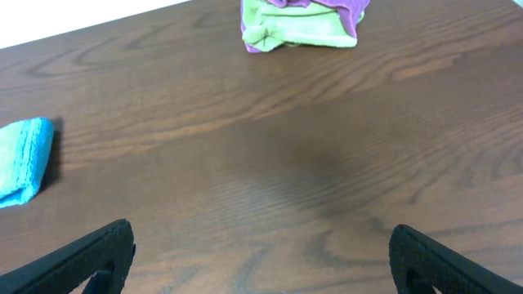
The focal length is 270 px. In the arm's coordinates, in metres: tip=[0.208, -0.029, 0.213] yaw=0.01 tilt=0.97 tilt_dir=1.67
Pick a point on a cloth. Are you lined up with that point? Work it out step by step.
Cloth: at (26, 135)
Spot straight below the gripper: (285, 283)
Error right in the image ≈ -0.358 m
Error up in the image ≈ 0.184 m
Image right, in the arm's axes = (cos(yaw), sin(yaw)) = (cos(0.01), sin(0.01)) = (1.000, 0.010)
Image up, in the arm's axes = (-sin(yaw), cos(yaw)) = (-0.010, 1.000)
Move = error right × image right + error up × image up = -0.358 × (1.000, 0.010) + 0.184 × (-0.010, 1.000) = (-0.360, 0.180) m
Goal = tip + move = (0.208, -0.029) + (-0.360, 0.180) = (-0.152, 0.151) m
Distance to move = √((-0.360)² + 0.180²) = 0.402 m
Lined up (within 0.02 m)? 0.402 ≥ 0.02, so no
